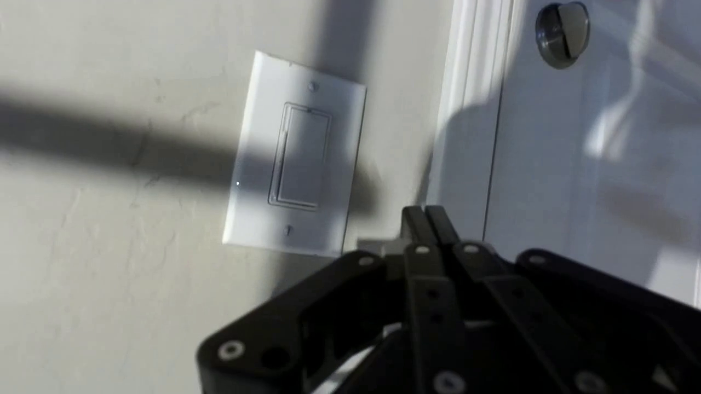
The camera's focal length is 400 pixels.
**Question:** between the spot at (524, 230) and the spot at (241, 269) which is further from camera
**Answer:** the spot at (524, 230)

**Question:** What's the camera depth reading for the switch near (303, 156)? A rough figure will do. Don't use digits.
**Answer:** two hundred sixty-eight millimetres

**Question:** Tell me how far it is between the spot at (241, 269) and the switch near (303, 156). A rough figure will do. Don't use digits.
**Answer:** eighty-three millimetres

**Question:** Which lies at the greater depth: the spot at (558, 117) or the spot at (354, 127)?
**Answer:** the spot at (558, 117)

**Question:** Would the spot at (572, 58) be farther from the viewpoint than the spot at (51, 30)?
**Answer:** yes

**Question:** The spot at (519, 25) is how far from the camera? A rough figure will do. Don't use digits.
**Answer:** three hundred sixty-two millimetres

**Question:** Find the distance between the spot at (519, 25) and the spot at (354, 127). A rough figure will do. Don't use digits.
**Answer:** one hundred ninety-nine millimetres

